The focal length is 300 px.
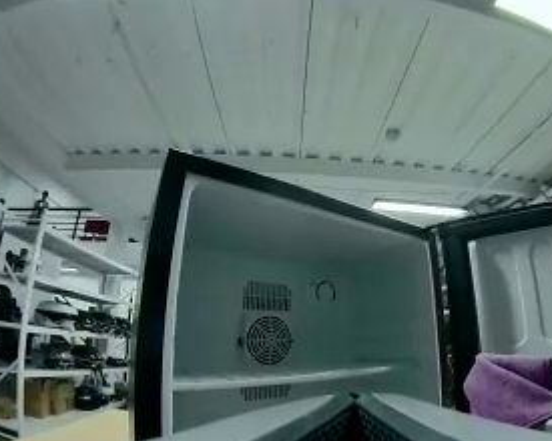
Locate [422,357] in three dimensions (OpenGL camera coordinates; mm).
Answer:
(220, -214, -400)

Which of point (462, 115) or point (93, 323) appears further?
point (93, 323)

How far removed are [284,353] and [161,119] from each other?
2759 mm

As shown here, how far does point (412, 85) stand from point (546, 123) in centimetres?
146.4

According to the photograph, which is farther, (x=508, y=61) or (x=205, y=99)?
(x=205, y=99)

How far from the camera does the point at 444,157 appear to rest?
288.4 cm

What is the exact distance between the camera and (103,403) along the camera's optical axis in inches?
121.24

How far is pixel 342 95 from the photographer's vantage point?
2.33m

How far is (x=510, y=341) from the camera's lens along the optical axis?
1.006ft

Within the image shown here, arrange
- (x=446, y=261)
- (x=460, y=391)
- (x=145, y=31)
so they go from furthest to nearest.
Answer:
(x=145, y=31), (x=446, y=261), (x=460, y=391)

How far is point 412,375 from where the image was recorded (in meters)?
0.41

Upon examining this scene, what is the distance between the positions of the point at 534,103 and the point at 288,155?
2.42m

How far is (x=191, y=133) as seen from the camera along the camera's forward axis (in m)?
2.94

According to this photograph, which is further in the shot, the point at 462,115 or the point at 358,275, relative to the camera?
the point at 462,115

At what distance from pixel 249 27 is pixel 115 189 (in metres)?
2.70

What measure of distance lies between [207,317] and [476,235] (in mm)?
434

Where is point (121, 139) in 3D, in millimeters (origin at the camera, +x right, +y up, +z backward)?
(-1582, 826, -3049)

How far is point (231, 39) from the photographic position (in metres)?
1.95

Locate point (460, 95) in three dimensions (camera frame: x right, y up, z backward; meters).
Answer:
(1.432, 1.065, -2.074)

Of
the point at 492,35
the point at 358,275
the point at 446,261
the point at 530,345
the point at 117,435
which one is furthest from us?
the point at 492,35

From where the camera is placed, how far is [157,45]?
6.578 feet

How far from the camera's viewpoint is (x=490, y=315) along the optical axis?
0.33 metres

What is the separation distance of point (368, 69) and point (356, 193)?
1692 millimetres
